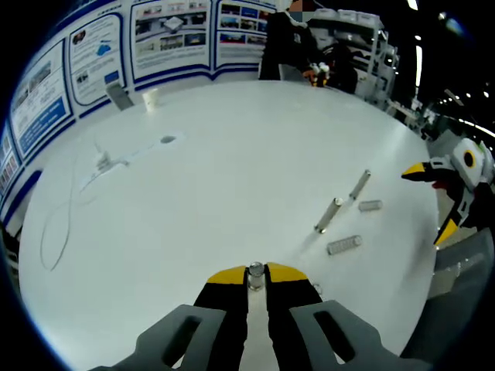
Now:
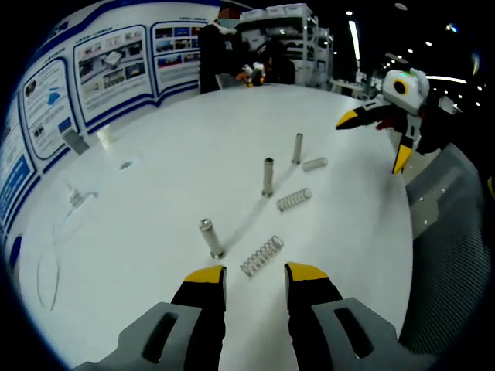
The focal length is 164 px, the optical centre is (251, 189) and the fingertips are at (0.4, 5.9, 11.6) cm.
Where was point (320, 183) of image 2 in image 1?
[370, 228]
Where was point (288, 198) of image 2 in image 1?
[339, 242]
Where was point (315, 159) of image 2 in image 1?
[372, 201]
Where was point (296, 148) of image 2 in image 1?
[359, 184]
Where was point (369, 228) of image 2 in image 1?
[394, 286]
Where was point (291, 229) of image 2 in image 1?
[334, 276]
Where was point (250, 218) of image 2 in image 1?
[296, 252]
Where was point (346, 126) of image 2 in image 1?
[410, 177]
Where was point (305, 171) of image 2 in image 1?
[361, 210]
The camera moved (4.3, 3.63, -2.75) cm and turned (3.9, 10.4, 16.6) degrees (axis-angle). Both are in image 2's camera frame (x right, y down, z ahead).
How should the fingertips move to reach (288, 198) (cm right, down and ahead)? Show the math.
Same point in image 1: (339, 242)
Lens distortion: too large to triangulate
Depth by eye: about 21.8 cm
Right of the camera = (x - centre x) * depth / focal length = (288 - 251) * 21.8 / 164 = 4.9 cm
Down from the camera = (y - centre y) * depth / focal length = (198 - 189) * 21.8 / 164 = 1.2 cm
From the fingertips = (right, down, depth) - fingertips = (4.9, 1.2, 21.8) - (0.4, 5.9, 11.6) = (4.5, -4.7, 10.2) cm
Between the fingers? no
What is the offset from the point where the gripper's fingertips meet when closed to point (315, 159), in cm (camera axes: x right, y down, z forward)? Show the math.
Same point in image 1: (372, 201)
Lens distortion: too large to triangulate
Depth by eye: about 28.5 cm
Right of the camera: about 11.9 cm
Down from the camera: about -5.6 cm
From the fingertips = (right, down, depth) - fingertips = (11.9, -5.6, 28.5) - (0.4, 5.9, 11.6) = (11.5, -11.5, 16.9) cm
Between the fingers? no
